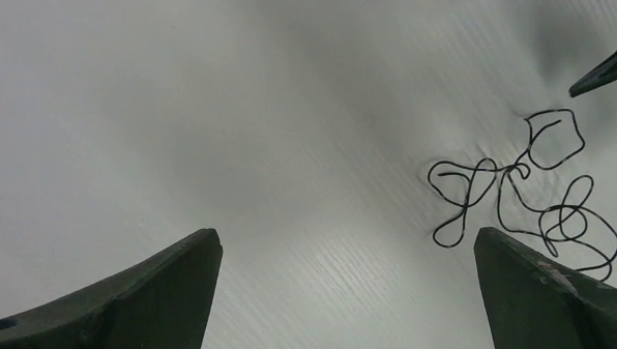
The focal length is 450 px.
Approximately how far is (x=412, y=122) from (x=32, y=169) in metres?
0.215

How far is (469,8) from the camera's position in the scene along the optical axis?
254 mm

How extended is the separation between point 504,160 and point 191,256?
21.4cm

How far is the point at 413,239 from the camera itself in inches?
10.84

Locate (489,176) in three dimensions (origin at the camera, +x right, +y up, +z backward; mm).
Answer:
(113, -1, -271)

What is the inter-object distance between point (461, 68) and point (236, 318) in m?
0.204

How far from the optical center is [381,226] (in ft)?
0.896

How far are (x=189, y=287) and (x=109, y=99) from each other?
6.64 inches

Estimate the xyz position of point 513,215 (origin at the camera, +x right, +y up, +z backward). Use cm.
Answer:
(13.2, -2.7, -27.5)

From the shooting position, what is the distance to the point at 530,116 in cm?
26.5

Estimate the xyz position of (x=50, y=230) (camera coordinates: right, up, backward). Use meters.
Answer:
(-0.145, -0.032, -0.266)

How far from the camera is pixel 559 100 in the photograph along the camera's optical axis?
0.264 m

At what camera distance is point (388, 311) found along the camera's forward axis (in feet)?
0.928

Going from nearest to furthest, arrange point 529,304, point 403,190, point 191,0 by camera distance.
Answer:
1. point 529,304
2. point 191,0
3. point 403,190

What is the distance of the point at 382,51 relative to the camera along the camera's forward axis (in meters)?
0.256

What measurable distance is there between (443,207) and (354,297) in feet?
0.262

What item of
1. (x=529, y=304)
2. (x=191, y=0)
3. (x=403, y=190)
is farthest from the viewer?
(x=403, y=190)

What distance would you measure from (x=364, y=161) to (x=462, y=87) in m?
0.073

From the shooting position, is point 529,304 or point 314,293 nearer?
point 529,304

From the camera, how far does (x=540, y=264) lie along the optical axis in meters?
0.101

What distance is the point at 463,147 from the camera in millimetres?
267

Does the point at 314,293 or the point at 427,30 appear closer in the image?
the point at 427,30

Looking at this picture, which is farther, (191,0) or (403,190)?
(403,190)
